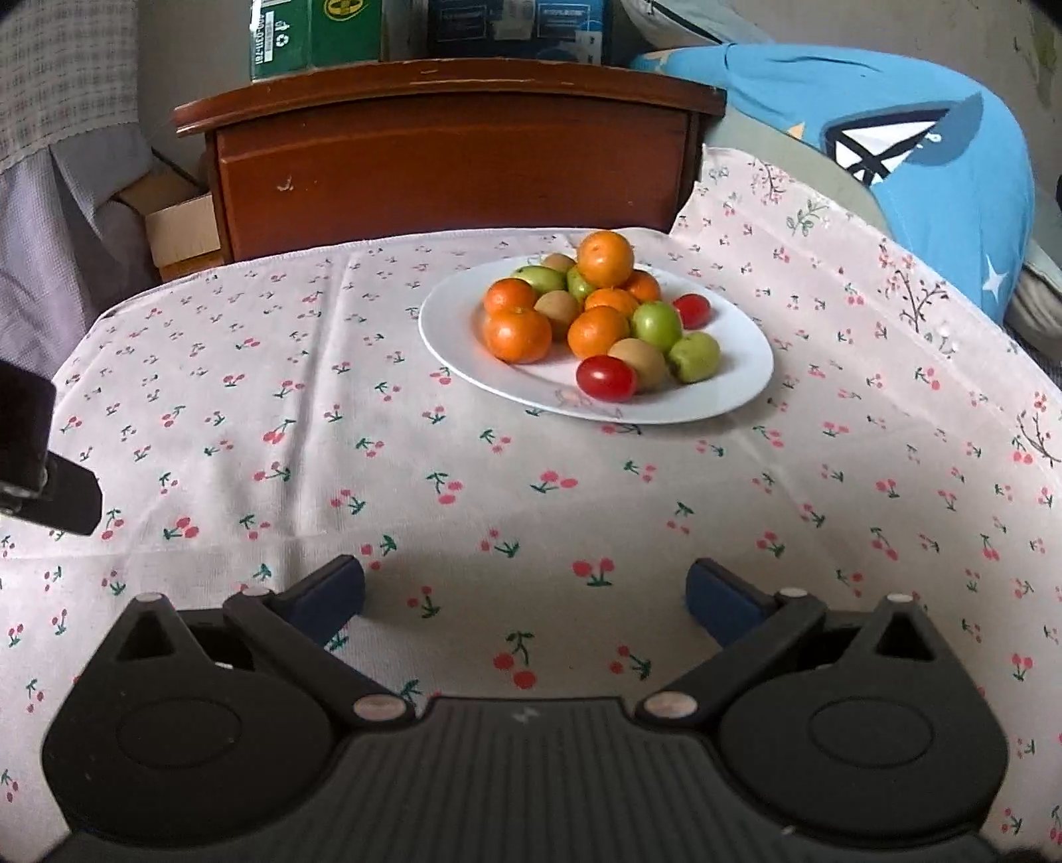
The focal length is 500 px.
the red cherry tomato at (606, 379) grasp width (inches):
1.0
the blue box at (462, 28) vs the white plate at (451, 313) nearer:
white plate
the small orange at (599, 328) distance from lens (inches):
9.3
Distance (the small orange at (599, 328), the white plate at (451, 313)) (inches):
3.6
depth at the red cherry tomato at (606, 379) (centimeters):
20.7
